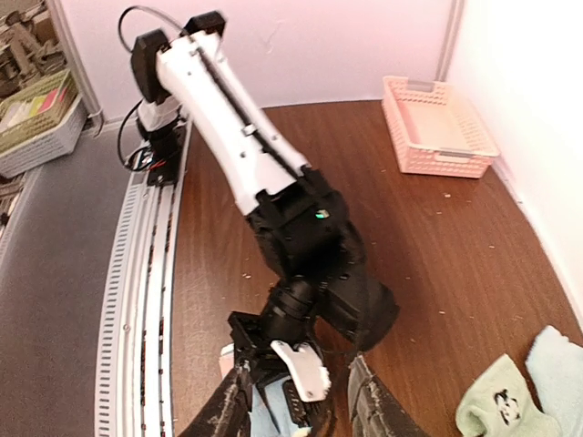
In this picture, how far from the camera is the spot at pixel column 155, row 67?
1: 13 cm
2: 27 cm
2: 27 cm
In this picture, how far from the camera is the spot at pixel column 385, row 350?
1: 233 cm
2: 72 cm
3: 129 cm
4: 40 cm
4: 40 cm
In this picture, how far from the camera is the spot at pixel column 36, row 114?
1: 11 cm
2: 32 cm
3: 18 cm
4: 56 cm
4: 56 cm
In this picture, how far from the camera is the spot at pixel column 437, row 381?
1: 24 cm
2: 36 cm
2: 36 cm
